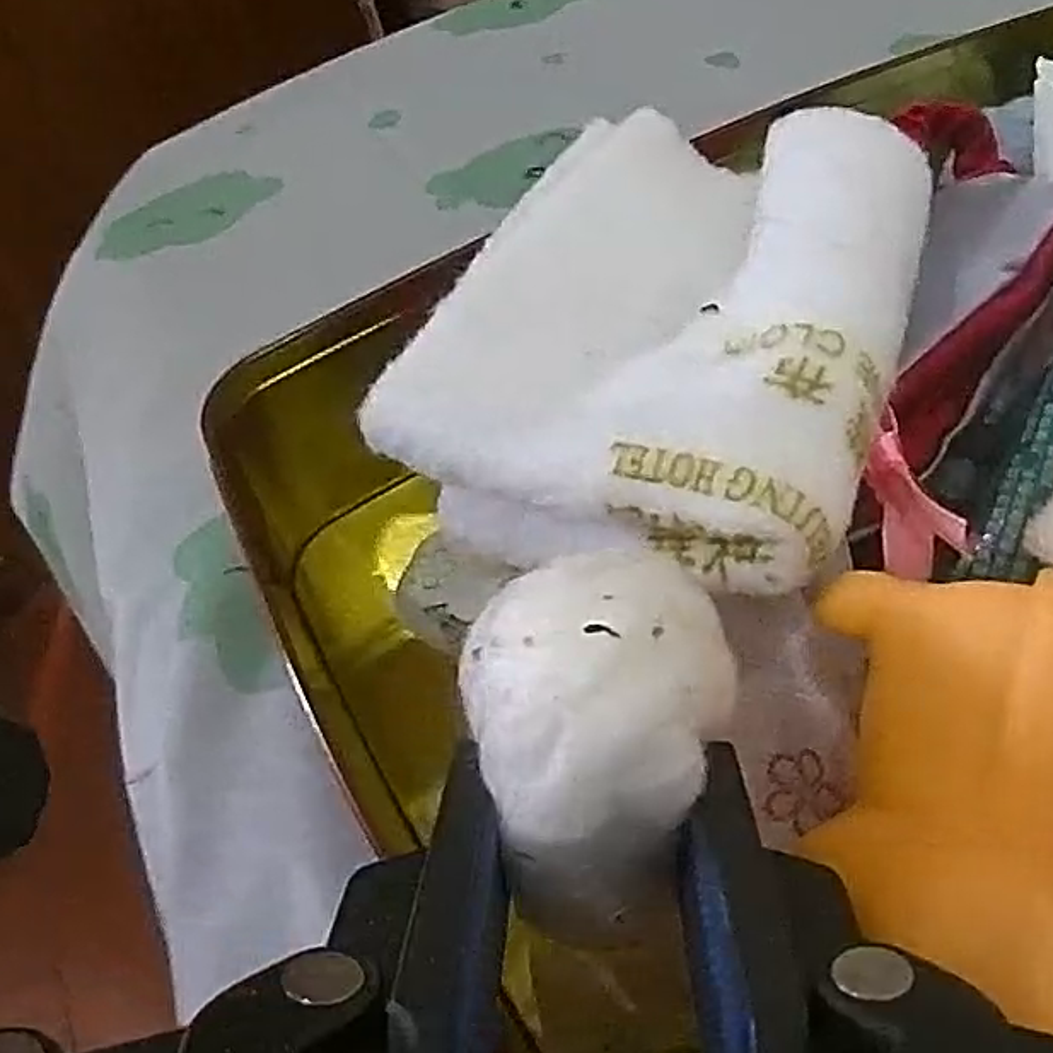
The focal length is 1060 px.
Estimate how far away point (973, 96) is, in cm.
22.6
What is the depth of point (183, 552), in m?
0.23
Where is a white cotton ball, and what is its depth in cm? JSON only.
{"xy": [601, 674], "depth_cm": 10.5}
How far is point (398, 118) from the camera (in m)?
0.34
